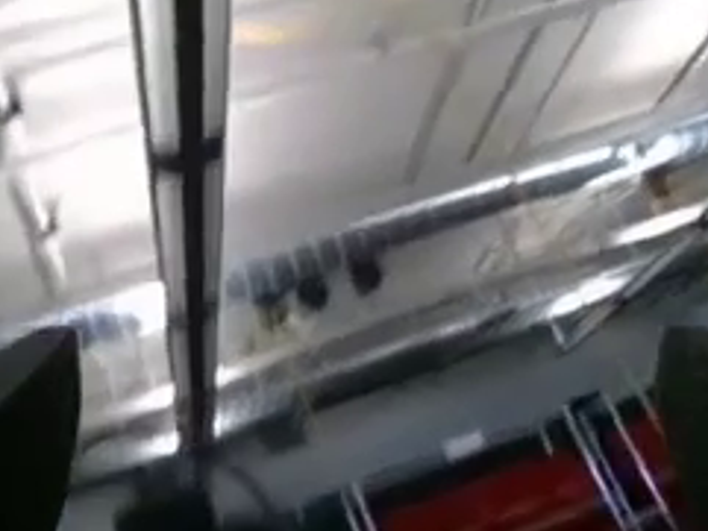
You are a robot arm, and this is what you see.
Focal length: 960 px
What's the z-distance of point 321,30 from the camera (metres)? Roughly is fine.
3.0 m.
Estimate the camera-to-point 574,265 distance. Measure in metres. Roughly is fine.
5.1 m.
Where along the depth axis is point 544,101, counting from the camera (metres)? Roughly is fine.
4.0 m.
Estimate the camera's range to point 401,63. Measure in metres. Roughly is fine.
3.4 m.
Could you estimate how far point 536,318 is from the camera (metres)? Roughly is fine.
5.2 m.
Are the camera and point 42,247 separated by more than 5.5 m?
No.
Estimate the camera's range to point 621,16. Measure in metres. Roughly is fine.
3.6 m.
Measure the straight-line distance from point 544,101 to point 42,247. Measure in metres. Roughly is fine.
2.1 m.
